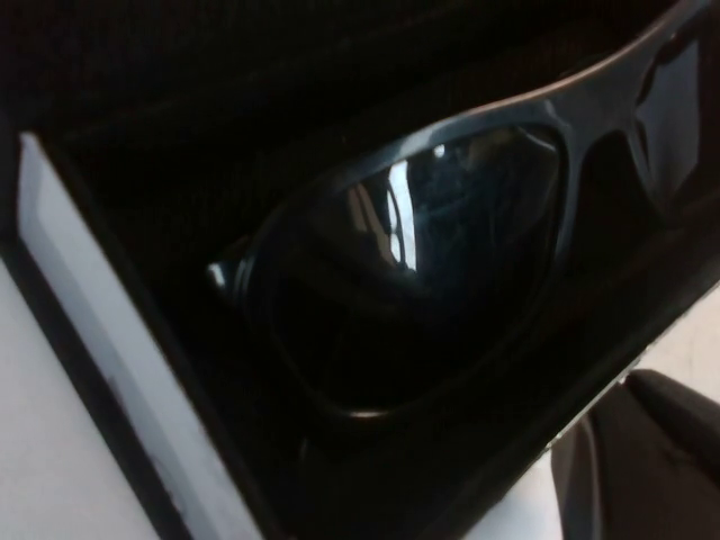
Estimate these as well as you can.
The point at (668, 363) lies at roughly 150mm from the camera.
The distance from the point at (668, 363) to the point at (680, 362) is 3mm.
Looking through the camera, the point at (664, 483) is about 74mm away.
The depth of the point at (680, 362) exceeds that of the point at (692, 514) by 85mm.
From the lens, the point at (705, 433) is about 89mm away.
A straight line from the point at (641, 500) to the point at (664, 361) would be 88mm long.
